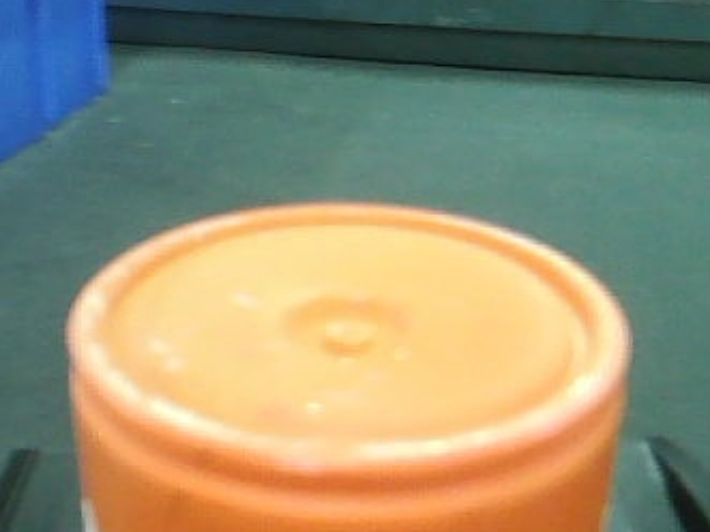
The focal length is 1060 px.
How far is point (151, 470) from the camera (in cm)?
7.1
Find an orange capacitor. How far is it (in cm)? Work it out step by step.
Position in the image: (348, 408)
Endpoints: (82, 489), (610, 489)
Span in the image = 610 − 82 = 528 px
Real span ≈ 3.9 cm
Depth = focal length × real span / span in the image = 1060 × 3.9 / 528 = 7.8 cm
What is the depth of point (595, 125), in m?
0.921
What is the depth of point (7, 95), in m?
0.852
